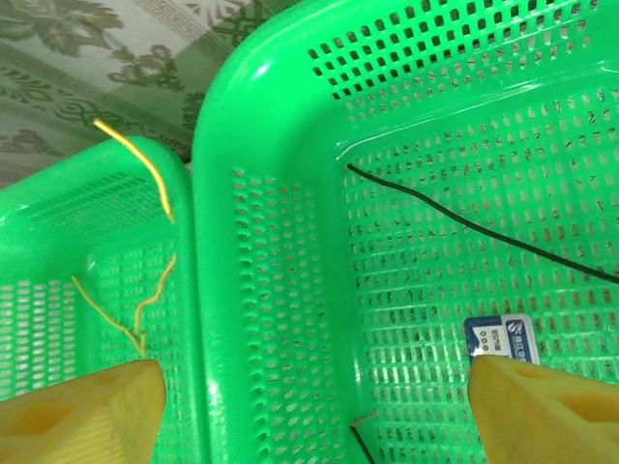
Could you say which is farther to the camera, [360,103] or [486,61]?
[360,103]

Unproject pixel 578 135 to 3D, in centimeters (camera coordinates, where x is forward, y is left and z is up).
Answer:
(20.1, -14.4, 5.2)

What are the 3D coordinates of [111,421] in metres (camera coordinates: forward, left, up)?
(0.071, 0.038, -0.036)

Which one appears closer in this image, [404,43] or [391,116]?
[404,43]

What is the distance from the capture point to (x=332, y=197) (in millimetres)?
255

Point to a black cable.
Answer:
[455, 213]

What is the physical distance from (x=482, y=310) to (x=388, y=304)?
5.5 cm

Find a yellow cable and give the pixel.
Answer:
(142, 304)

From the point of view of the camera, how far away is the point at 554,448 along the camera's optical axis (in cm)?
6.3

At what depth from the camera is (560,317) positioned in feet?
0.648

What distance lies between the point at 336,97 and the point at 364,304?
5.19 inches

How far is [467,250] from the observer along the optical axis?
0.727 feet

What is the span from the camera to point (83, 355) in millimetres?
364

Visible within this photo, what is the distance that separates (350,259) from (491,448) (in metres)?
0.170

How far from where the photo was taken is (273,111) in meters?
0.211

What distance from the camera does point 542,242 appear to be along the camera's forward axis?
205 millimetres

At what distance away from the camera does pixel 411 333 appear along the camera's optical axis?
23.2cm

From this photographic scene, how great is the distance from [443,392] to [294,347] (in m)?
0.092

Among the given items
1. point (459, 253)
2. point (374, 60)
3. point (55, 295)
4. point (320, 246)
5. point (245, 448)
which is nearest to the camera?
point (245, 448)
